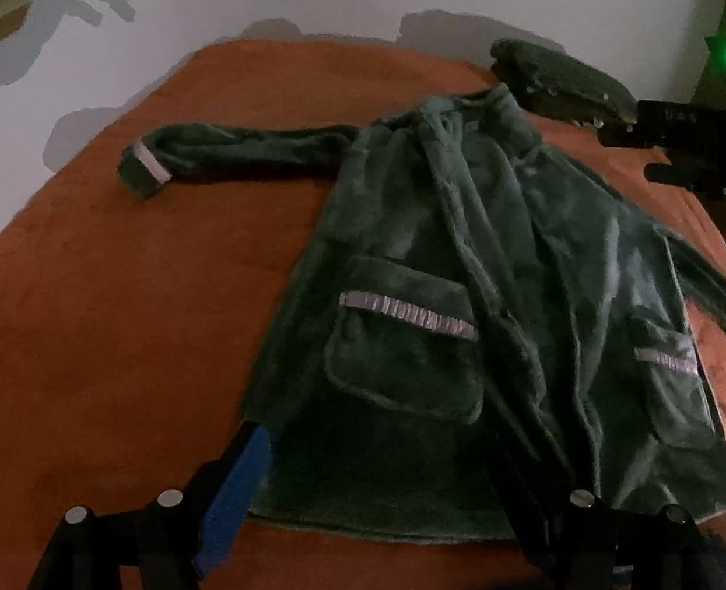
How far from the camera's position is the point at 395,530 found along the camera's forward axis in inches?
7.72

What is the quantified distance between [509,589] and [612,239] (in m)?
0.411

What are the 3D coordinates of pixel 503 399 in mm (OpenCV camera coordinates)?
(108, 79, 253)

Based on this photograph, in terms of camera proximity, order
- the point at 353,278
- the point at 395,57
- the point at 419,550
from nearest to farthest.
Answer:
the point at 419,550 → the point at 353,278 → the point at 395,57

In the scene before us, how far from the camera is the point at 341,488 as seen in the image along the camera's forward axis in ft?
0.697

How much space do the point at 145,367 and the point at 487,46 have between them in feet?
4.234

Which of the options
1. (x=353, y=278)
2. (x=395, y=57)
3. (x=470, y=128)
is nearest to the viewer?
(x=353, y=278)

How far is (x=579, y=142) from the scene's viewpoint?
0.633 metres

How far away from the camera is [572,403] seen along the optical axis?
0.248 meters

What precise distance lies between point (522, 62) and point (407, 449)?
0.937 meters

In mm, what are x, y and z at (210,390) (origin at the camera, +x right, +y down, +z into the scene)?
(-117, 70, 250)

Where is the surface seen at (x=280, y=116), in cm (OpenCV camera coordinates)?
(-14.4, -31.1, 55.9)

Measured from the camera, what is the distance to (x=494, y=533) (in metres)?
0.194

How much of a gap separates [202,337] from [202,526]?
23.8cm

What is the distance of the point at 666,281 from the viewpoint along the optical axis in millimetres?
346

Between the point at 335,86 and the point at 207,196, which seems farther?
the point at 335,86

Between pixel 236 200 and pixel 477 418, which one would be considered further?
pixel 236 200

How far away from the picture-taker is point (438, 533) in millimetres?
195

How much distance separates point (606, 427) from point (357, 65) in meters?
0.899

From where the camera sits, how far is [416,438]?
0.234 m

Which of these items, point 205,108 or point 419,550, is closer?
point 419,550

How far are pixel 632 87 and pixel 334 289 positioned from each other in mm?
1265

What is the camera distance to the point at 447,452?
229mm
